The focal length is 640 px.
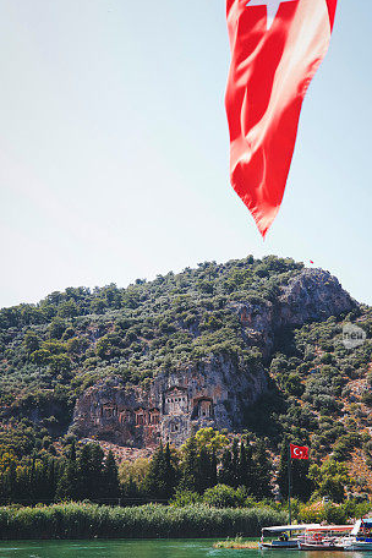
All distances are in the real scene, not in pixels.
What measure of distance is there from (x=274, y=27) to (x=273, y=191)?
1070mm

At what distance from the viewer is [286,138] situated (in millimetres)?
3771

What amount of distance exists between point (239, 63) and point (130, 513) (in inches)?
2395

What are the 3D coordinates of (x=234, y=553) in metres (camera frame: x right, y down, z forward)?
(3.59, 20.42, 45.89)

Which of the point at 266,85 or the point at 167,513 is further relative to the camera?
the point at 167,513

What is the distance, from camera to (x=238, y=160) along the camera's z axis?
14.6 ft

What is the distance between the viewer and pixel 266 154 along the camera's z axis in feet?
13.2

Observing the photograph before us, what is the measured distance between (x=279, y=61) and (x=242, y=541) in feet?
189

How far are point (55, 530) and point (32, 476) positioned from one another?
14.5 meters

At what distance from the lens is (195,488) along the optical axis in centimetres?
7707

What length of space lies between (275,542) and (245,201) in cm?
5034

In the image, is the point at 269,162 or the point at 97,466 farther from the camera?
the point at 97,466

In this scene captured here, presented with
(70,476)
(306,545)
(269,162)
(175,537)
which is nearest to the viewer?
(269,162)

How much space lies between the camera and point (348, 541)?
4750 centimetres

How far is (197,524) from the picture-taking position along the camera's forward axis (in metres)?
61.7

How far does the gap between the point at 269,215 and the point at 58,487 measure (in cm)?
7356

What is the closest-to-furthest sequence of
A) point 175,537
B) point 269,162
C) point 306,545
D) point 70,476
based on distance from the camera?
point 269,162 → point 306,545 → point 175,537 → point 70,476

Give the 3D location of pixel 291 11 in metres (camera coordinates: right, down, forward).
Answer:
(0.64, -1.60, 3.99)

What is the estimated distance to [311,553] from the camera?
46077 mm

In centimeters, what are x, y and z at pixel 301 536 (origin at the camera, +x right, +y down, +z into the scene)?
(950, 2115, 5064)

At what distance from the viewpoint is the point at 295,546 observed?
4911cm

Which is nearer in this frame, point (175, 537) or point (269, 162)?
point (269, 162)

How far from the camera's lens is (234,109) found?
4.55 m
